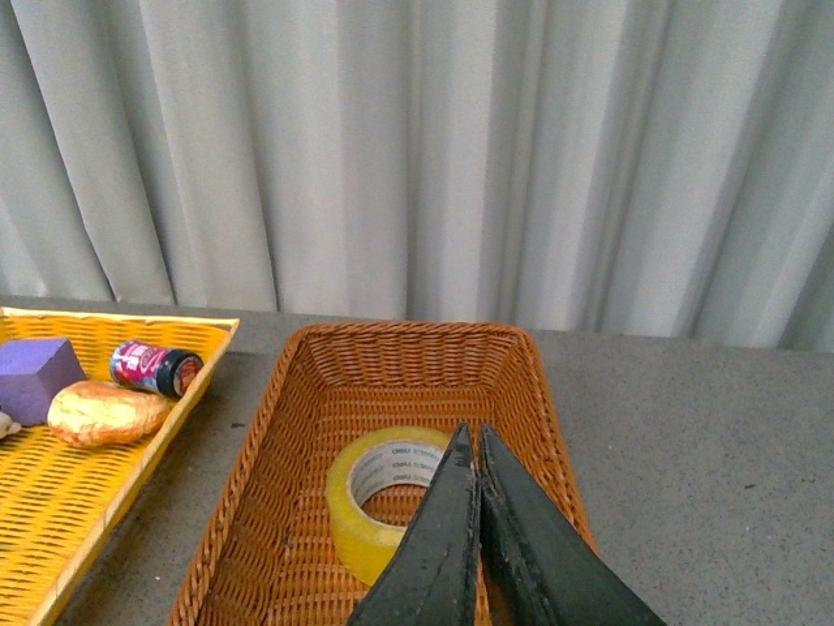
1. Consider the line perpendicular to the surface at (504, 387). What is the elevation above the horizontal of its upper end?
Approx. 27 deg
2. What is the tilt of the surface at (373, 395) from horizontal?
Approx. 2 deg
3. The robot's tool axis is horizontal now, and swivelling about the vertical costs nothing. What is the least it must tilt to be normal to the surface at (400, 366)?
Approx. 23 deg
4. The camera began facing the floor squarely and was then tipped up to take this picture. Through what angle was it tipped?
Approx. 61 deg
